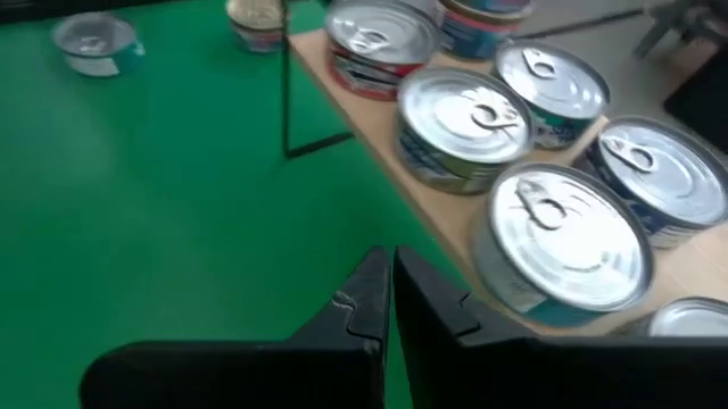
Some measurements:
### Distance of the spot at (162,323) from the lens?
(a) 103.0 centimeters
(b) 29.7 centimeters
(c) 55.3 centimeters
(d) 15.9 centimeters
b

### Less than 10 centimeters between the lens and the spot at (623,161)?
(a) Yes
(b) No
b

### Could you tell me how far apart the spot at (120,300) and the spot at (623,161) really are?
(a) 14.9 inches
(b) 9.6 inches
a

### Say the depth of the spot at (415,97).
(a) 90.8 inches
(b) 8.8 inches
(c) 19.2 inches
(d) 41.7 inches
b

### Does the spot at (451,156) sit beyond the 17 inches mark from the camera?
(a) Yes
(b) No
b

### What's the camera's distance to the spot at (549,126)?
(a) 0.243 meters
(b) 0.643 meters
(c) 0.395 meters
a

